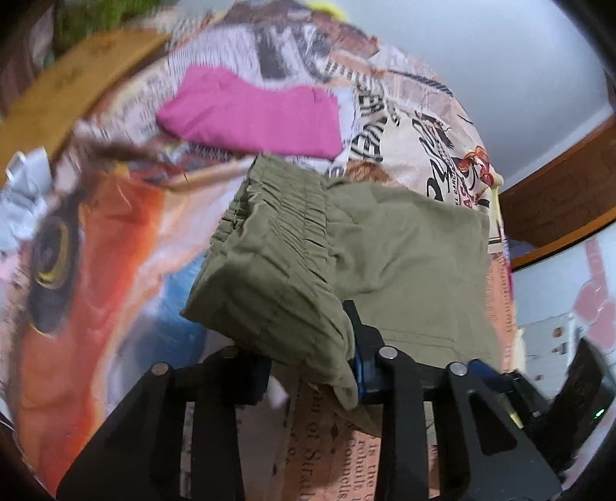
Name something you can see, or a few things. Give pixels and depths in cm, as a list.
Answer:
- pink garment (254, 115): 27.7 cm

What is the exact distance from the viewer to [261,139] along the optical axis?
0.856ft

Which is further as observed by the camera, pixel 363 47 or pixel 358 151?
pixel 363 47

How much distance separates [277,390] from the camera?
11.6 centimetres

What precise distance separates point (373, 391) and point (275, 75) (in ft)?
1.611

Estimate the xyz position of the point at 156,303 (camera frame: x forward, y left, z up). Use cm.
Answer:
(14.0, 10.9, -4.0)

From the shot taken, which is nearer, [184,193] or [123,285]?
[123,285]

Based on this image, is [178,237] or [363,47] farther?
[363,47]

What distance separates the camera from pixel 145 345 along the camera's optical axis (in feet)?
0.379

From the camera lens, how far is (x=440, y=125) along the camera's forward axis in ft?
1.484

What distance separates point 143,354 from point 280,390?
90 millimetres

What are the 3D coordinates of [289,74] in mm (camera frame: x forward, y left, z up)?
(381, 40, 349)

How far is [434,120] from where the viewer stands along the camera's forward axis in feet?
1.476

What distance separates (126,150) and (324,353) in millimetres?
254

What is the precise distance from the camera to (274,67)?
36.3 centimetres

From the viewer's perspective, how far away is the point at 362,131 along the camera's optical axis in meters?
0.285

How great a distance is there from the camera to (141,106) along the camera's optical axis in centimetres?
20.5

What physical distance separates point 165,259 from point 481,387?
0.213 meters
